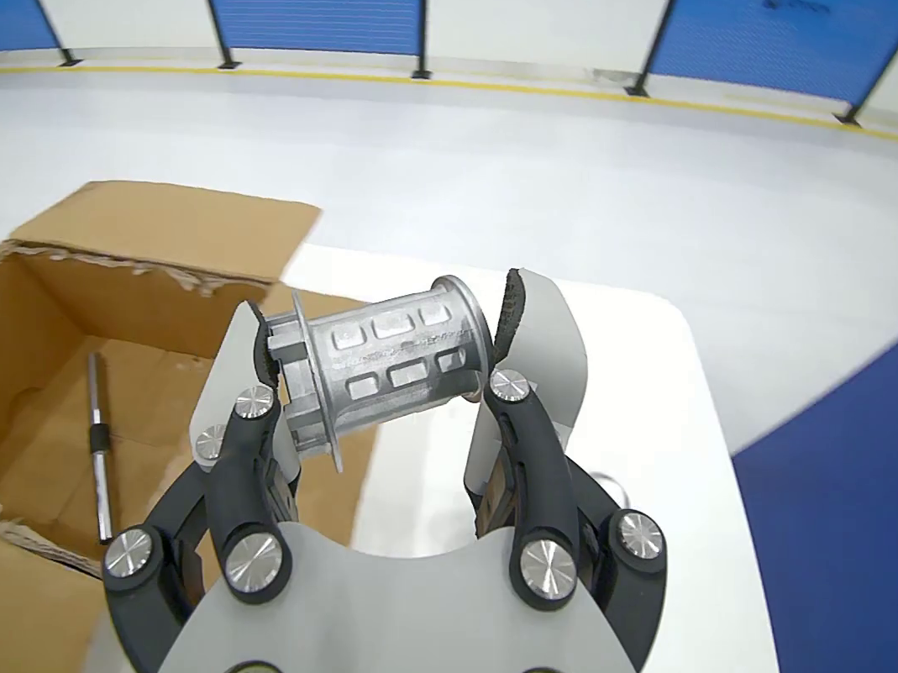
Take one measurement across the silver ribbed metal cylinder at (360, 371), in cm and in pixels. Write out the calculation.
Physical size ≈ 7.7 cm
Endpoints: (286, 388), (490, 342)
Size in the image = sqrt((490 - 286)^2 + (388 - 342)^2) = 209 px
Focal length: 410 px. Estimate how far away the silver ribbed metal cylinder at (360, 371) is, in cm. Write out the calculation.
Distance = focal length * physical size / size in the image = 410 * 7.7 / 209 = 15.1 cm
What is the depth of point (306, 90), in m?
2.585
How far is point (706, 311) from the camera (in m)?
1.441
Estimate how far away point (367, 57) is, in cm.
272.0
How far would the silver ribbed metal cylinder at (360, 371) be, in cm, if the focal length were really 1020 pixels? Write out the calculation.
Distance = focal length * physical size / size in the image = 1020 * 7.7 / 209 = 37.6 cm
